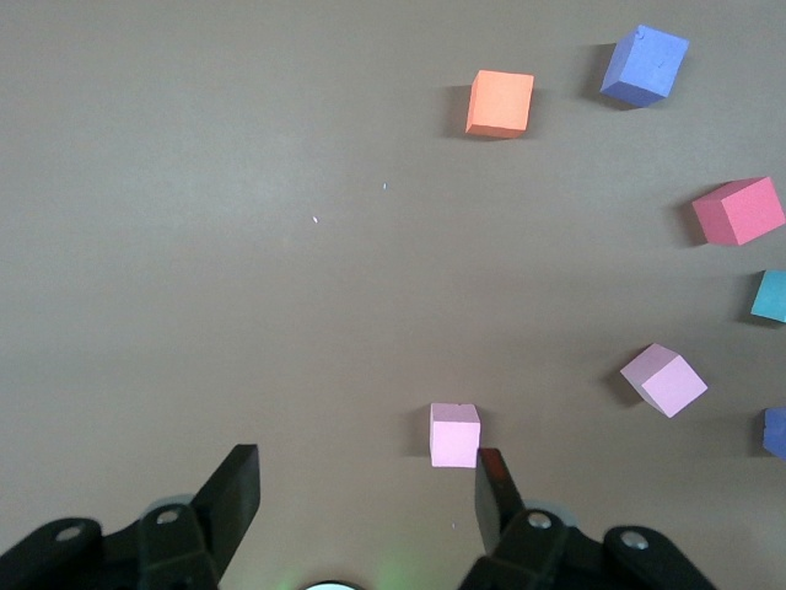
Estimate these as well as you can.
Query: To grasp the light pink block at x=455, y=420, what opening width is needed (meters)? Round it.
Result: 0.06 meters
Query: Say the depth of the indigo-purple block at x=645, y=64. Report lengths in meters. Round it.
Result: 0.53 meters
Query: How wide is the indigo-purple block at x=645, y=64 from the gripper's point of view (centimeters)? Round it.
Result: 7 centimeters
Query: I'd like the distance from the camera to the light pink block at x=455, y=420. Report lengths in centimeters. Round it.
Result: 61 centimeters
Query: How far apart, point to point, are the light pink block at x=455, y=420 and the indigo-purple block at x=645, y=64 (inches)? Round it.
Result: 19 inches
